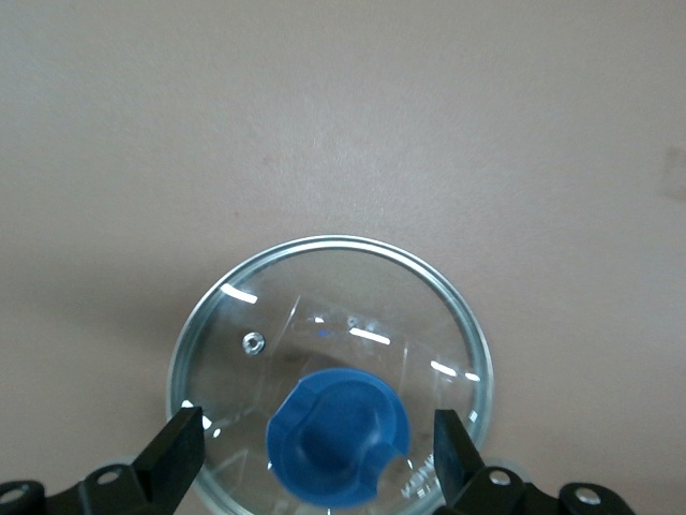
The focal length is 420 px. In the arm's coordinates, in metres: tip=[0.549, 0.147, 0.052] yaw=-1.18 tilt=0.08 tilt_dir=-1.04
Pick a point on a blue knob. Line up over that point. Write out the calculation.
Blue knob: at (339, 428)
Where the gripper would land: (319, 408)
Offset right in the image ≈ 0.007 m
Offset up in the image ≈ -0.008 m
Image right, in the arm's axes = (cos(yaw), sin(yaw)) = (cos(-1.18), sin(-1.18)) = (0.381, -0.925)
Image up, in the arm's axes = (-sin(yaw), cos(yaw)) = (0.925, 0.381)
Move = offset right · image right + offset up · image up = 0.007 · (0.381, -0.925) + (-0.008) · (0.925, 0.381) = (-0.005, -0.010) m
New position = tip + move = (0.549, 0.147) + (-0.005, -0.010) = (0.544, 0.137) m
Distance to move = √((-0.005)² + (-0.010)²) = 0.011 m
Lined up before the move (within 0.02 m)? 0.011 < 0.02, so yes
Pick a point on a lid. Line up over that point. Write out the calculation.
Lid: at (319, 306)
Where the gripper would land: (319, 408)
Offset right in the image ≈ 0.001 m
Offset up in the image ≈ 0.035 m
Image right, in the arm's axes = (cos(yaw), sin(yaw)) = (cos(-1.18), sin(-1.18)) = (0.381, -0.925)
Image up, in the arm's axes = (-sin(yaw), cos(yaw)) = (0.925, 0.381)
Move = offset right · image right + offset up · image up = 0.001 · (0.381, -0.925) + 0.035 · (0.925, 0.381) = (0.033, 0.012) m
New position = tip + move = (0.549, 0.147) + (0.033, 0.012) = (0.582, 0.159) m
Distance to move = √(0.033² + 0.012²) = 0.035 m
Lined up before the move (within 0.02 m)? 0.035 ≥ 0.02, so no
